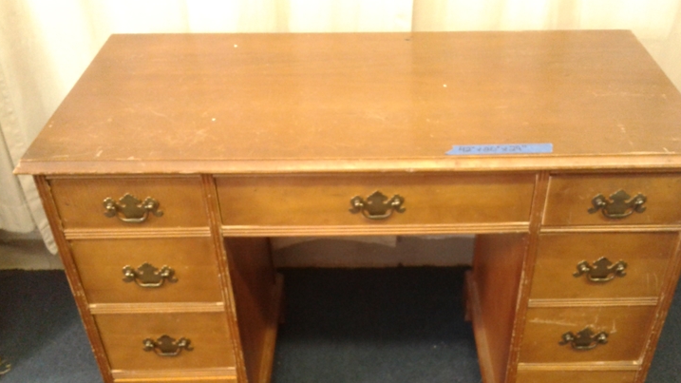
**Question:** Is the brass hardware at x=618, y=204 nearer than 13 ft to the camera or not? Format: JSON
**Answer:** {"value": true}

**Question:** Which is at a greater distance from the camera, the spot at pixel x=12, y=35 or the drawer front at x=347, y=188? Format: JSON
**Answer:** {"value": "spot at pixel x=12, y=35"}

**Question:** Give the depth of the spot at pixel x=558, y=114 relative to the camera. Use feet. Roughly is fine. Format: JSON
**Answer:** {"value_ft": 6}

**Question:** What is the depth value of the blue label sticker (feet)? Roughly is fine. Format: JSON
**Answer:** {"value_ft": 5}

**Question:** How far away does the spot at pixel x=200, y=136 sit from the point where this was shot (feet)? Roughly is fine. Format: JSON
**Answer:** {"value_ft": 5}

